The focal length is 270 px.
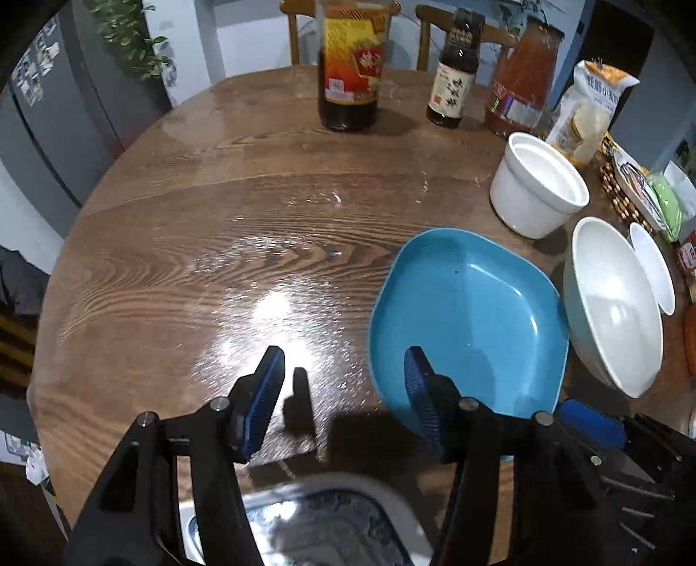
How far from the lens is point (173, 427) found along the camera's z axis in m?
0.067

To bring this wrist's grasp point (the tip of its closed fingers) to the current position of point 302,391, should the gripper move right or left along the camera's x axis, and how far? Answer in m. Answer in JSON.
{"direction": "left", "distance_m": 0.026}

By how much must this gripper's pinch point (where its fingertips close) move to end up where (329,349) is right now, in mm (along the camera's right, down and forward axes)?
(-11, 3, 20)

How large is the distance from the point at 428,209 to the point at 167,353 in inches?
8.64

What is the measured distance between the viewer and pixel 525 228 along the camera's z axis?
0.182 meters

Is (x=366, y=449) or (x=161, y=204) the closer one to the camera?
(x=366, y=449)

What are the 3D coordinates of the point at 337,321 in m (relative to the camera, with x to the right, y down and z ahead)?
(-0.007, 0.022, 0.158)

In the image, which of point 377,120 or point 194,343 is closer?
point 194,343

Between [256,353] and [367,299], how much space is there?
2.96 inches

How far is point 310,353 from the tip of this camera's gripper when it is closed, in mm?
29

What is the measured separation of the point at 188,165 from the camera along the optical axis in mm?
223

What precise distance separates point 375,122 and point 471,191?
13.5 cm

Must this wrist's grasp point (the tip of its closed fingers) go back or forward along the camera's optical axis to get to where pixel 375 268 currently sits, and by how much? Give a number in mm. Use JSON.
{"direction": "forward", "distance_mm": 45}

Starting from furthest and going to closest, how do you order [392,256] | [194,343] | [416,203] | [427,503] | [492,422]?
[416,203] → [392,256] → [194,343] → [427,503] → [492,422]

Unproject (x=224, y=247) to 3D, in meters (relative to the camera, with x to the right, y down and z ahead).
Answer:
(-0.091, -0.026, 0.178)

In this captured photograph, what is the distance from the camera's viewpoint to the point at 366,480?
99 millimetres

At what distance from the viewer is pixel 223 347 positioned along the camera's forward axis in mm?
147

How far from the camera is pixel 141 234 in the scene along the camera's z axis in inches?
7.18

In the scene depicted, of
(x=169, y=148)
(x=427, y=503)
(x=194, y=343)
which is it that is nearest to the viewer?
(x=427, y=503)

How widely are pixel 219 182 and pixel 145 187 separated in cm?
10.1

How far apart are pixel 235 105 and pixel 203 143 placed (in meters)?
0.097

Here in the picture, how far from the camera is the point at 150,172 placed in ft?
0.727

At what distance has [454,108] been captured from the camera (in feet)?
0.782

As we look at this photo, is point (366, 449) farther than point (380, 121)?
No

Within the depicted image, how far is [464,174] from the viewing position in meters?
0.227

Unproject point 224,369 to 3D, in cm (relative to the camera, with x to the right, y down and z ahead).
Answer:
(-7.4, 5.1, 14.1)

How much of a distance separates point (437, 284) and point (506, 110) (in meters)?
0.260
